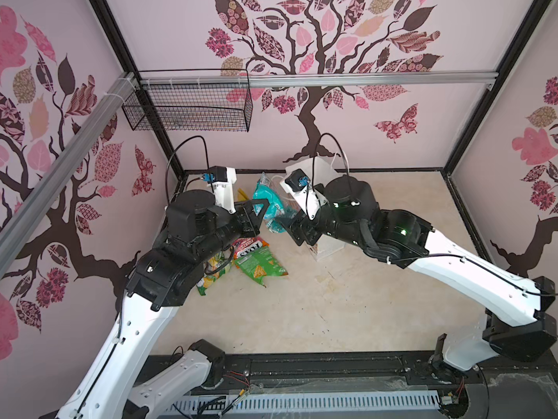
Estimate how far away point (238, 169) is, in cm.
128.9
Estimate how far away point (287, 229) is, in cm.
52.9
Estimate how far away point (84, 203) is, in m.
0.738
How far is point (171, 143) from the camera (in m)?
1.155
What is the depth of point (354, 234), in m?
0.472
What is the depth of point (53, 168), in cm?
62.8
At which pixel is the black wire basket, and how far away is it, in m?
(213, 101), 1.092 m
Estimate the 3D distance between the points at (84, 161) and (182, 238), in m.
0.521
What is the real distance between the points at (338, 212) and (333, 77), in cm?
66.0
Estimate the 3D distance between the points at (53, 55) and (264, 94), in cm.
56.6
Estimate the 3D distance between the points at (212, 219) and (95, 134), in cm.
51.9
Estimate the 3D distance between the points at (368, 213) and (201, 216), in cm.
25.3
